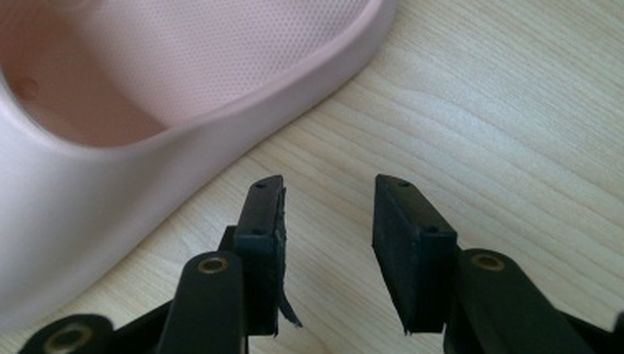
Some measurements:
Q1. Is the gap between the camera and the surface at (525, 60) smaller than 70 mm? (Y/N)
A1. N

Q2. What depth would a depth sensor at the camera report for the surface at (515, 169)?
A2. 167 mm

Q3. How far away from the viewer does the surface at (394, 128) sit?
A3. 171 mm

